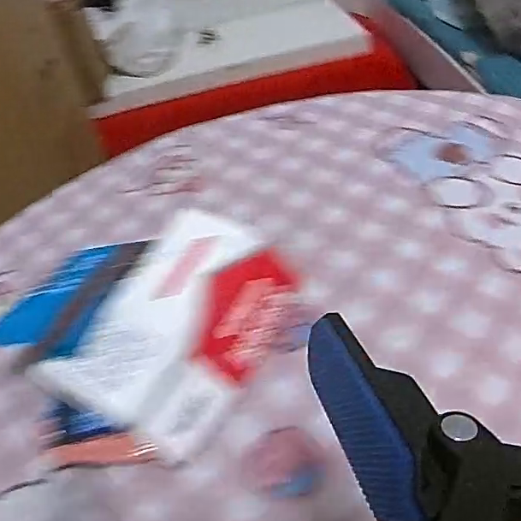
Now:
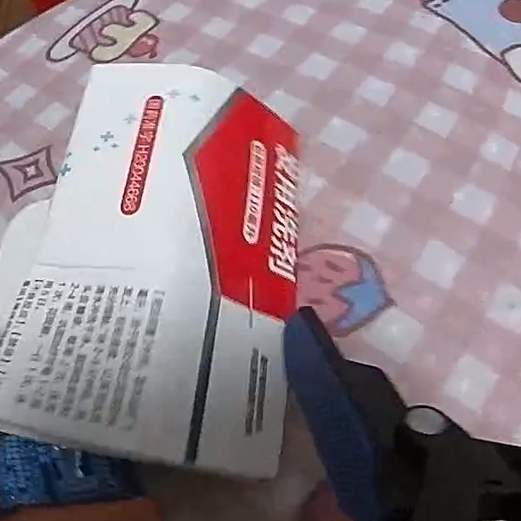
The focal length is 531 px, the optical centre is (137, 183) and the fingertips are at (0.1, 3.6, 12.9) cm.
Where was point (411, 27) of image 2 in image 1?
[365, 171]
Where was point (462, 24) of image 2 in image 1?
[403, 165]
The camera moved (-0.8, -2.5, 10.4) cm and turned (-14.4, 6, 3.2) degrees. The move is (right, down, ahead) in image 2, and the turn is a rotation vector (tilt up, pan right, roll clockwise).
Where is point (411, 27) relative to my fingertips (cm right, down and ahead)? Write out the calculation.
Same point in image 1: (365, 171)
Lens distortion: too large to triangulate
Depth by eye ≈ 17.9 cm
Right of the camera ≈ 10.6 cm
Down from the camera ≈ -6.0 cm
From the fingertips = (right, down, depth) - fingertips = (10.6, -6.0, 17.9) - (0.1, 3.6, 12.9) = (10.5, -9.6, 5.0) cm
Would the fingertips close on that exact spot? no
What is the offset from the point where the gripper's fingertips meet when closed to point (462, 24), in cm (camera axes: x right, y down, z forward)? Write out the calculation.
Same point in image 1: (403, 165)
Lens distortion: too large to triangulate
Depth by eye ≈ 17.3 cm
Right of the camera ≈ 12.8 cm
Down from the camera ≈ -6.2 cm
From the fingertips = (right, down, depth) - fingertips = (12.8, -6.2, 17.3) - (0.1, 3.6, 12.9) = (12.7, -9.8, 4.4) cm
Would the fingertips close on that exact spot? no
